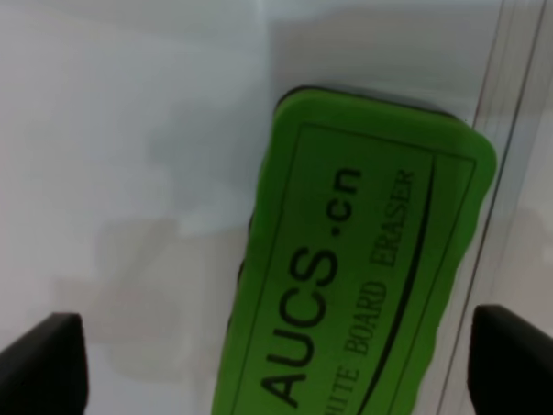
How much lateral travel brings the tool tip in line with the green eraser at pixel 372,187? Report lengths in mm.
Right 28 millimeters.
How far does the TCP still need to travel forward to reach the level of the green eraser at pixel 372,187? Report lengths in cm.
Approximately 3.5 centimeters.
